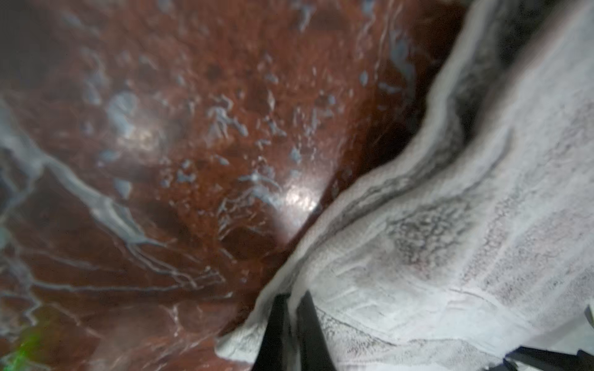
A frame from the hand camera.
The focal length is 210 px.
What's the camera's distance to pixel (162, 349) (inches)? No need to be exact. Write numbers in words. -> Four inches.
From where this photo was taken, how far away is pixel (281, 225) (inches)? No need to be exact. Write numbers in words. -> Three inches.
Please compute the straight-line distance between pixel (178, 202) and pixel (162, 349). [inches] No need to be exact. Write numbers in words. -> Three inches.
